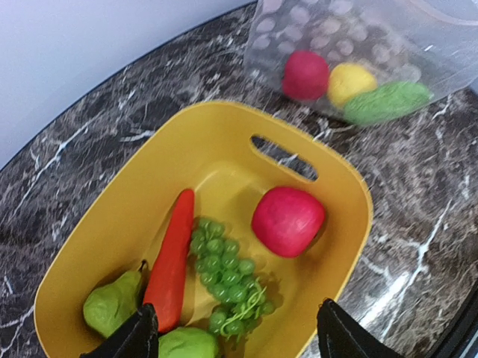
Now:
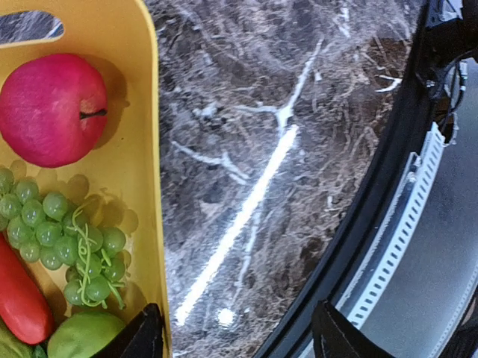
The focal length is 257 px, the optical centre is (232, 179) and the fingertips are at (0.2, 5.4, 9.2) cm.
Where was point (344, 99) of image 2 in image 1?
[460, 243]
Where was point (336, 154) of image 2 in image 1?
[449, 281]
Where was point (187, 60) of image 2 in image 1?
[375, 205]
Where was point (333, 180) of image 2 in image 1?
[445, 299]
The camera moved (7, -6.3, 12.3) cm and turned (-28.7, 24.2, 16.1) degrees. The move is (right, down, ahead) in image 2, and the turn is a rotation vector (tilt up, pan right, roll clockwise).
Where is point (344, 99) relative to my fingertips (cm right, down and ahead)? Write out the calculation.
Match in image 1: (460, 243)
Lens distortion: too large to triangulate
Estimated depth ~ 23.6 cm
Right of the camera ~ 11.4 cm
Down from the camera ~ -8.2 cm
From the fingertips = (right, down, depth) - fingertips = (11.4, -8.2, 23.6) - (0.2, 5.4, 9.2) = (11.2, -13.6, 14.4) cm
Between the fingers? no
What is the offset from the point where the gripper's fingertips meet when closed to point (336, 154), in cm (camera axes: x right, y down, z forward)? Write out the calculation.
Match in image 1: (449, 281)
Lens distortion: too large to triangulate
Estimated depth ~ 23.6 cm
Right of the camera ~ 10.1 cm
Down from the camera ~ -2.5 cm
From the fingertips = (right, down, depth) - fingertips = (10.1, -2.5, 23.6) - (0.2, 5.4, 9.2) = (9.9, -7.9, 14.4) cm
Between the fingers? no
